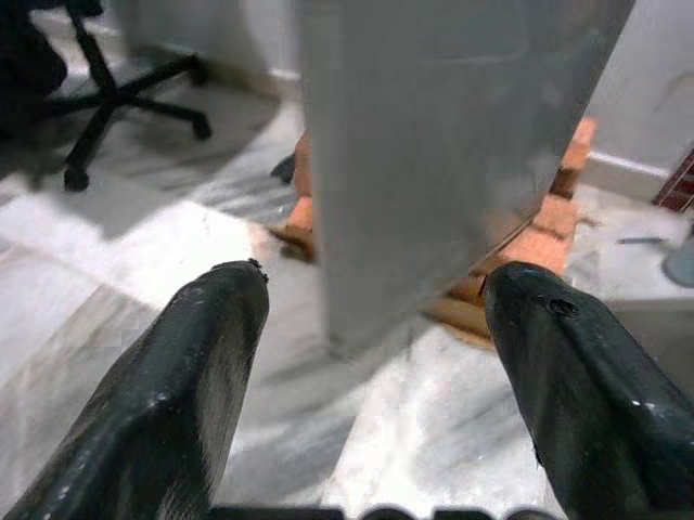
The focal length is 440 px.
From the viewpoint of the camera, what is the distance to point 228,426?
79mm

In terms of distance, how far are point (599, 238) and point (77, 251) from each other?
118.3 centimetres

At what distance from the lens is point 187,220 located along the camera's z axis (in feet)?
3.479

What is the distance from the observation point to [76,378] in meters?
0.824

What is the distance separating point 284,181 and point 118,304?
0.487 m

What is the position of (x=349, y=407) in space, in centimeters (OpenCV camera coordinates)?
(-0.2, 25.7, 76.7)

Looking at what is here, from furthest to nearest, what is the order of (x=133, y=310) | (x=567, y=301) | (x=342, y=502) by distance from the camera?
(x=133, y=310) > (x=342, y=502) > (x=567, y=301)

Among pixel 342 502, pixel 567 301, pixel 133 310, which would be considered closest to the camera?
pixel 567 301

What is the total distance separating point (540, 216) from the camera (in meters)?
0.772

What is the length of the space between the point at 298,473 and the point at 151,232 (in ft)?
2.151

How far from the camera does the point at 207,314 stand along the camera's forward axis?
0.231 ft

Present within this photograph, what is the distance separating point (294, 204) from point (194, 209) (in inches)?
9.70

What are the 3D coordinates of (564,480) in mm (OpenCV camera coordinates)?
(34, 35, 70)

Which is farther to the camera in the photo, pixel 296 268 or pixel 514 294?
pixel 296 268

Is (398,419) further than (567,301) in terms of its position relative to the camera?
Yes

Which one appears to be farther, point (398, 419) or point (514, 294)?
point (398, 419)

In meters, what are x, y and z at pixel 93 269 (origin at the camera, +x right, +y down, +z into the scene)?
(-0.571, 0.021, 0.975)

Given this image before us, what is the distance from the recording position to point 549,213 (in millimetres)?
775

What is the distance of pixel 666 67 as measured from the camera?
0.852 meters

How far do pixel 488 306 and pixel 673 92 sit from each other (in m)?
1.042

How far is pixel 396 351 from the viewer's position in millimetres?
828

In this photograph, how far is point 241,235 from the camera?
1.022 meters

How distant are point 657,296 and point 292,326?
0.738 m
